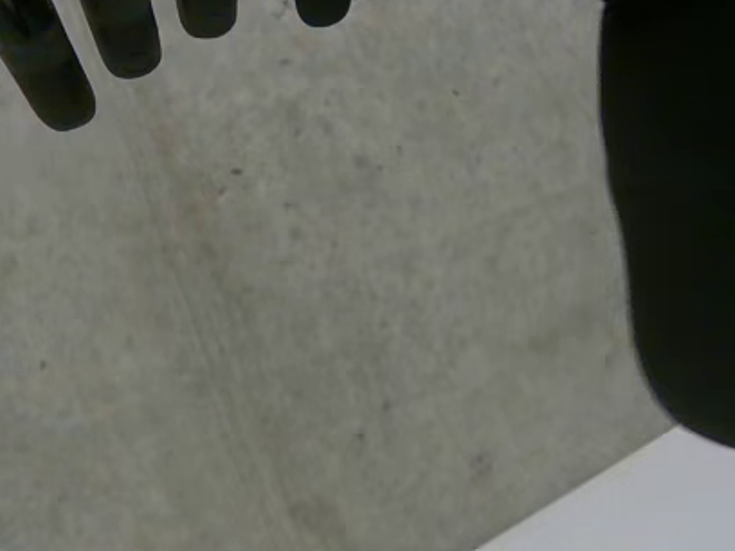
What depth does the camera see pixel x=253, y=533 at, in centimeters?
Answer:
64.6 centimetres
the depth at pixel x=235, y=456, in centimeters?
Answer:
65.2 centimetres
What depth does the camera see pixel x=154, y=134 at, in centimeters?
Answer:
62.3 centimetres
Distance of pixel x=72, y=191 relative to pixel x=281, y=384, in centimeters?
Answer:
25.5 centimetres
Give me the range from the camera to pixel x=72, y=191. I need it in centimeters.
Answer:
59.7 centimetres
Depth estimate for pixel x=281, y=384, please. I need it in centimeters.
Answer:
67.2 centimetres
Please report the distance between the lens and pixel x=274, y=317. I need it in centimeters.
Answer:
66.6 centimetres
